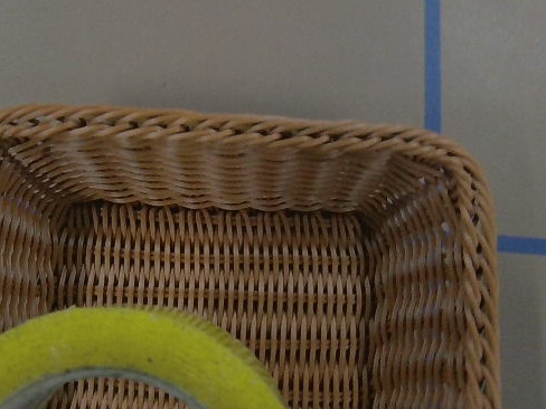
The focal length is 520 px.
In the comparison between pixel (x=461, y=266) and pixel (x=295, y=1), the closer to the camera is pixel (x=461, y=266).
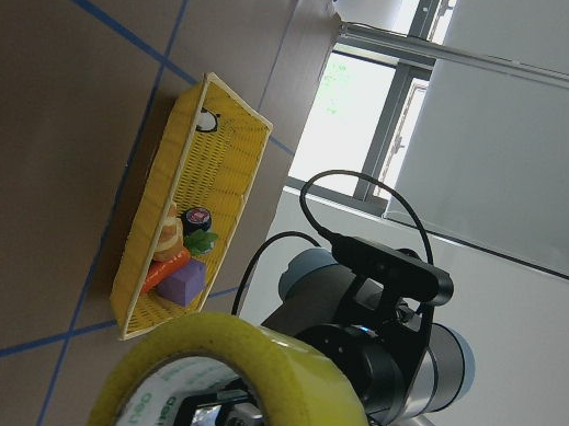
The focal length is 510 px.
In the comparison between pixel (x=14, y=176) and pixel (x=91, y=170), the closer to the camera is pixel (x=14, y=176).
